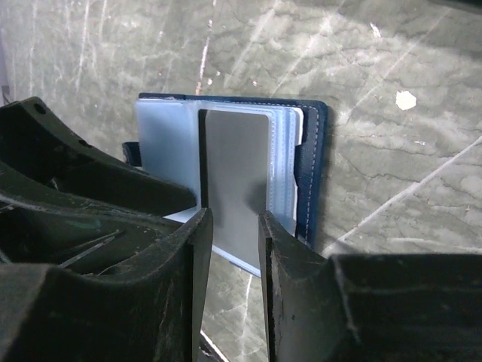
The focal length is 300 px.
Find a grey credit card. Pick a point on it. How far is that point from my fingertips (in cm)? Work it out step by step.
Where the fingertips would meet: at (240, 212), depth ≈ 14.9 cm
Grey credit card: at (233, 139), depth ≈ 15.9 cm
Ahead = object depth − fingertip depth = 15.9 − 14.9 = 1.0 cm
Right of the fingertips ≈ -0.4 cm
Down from the fingertips ≈ -3.8 cm
Total distance = √(ahead² + right² + down²) = √(1.0² + (-0.4)² + (-3.8)²) = 3.9 cm
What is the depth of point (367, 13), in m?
0.115
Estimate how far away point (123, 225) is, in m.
0.157
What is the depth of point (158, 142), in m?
0.209
